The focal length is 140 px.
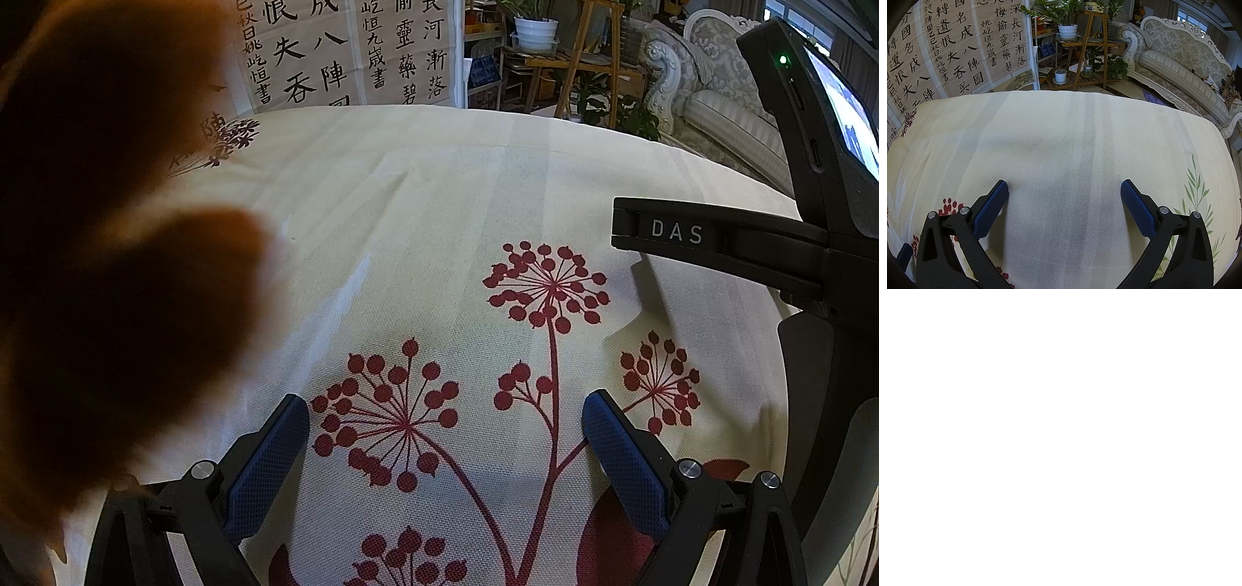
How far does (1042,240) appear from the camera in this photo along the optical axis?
0.085 meters

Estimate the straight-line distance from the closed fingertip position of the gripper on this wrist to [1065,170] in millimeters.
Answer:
16

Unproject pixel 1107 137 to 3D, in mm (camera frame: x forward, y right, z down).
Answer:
(142, 45, -6)

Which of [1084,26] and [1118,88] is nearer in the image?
[1084,26]

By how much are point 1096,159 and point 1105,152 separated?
1.3 centimetres

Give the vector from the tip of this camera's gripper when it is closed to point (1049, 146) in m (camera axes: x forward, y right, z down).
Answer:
(0.005, -0.016, -0.033)

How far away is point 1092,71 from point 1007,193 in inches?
52.87

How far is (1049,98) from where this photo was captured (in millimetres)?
178

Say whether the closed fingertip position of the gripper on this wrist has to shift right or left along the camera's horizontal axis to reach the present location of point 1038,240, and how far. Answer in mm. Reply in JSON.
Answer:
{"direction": "left", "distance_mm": 22}

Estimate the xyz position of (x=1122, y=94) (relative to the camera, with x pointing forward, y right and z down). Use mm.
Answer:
(1262, 590, -505)

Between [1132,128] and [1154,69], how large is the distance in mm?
1454

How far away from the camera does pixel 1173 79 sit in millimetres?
951

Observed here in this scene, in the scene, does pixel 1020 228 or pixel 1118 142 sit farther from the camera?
pixel 1118 142

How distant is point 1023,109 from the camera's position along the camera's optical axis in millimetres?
166

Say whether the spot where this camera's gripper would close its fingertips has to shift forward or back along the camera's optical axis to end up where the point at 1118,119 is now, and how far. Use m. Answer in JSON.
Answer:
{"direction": "forward", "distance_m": 0.029}

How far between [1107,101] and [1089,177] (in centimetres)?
11.4

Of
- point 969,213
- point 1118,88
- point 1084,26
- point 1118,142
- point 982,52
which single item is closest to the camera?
point 969,213

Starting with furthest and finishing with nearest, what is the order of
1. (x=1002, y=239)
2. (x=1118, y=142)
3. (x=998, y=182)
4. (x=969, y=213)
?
(x=1118, y=142), (x=998, y=182), (x=1002, y=239), (x=969, y=213)

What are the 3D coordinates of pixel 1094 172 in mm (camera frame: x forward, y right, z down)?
(120, 26, 25)

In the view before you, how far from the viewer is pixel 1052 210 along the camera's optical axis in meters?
0.100

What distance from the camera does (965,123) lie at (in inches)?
6.04

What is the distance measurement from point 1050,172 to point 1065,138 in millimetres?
40

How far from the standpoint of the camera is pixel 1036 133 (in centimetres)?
14.4

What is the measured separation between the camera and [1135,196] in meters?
0.082

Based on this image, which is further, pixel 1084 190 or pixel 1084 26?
pixel 1084 26

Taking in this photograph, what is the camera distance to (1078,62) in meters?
1.259

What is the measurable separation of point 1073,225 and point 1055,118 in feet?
0.373
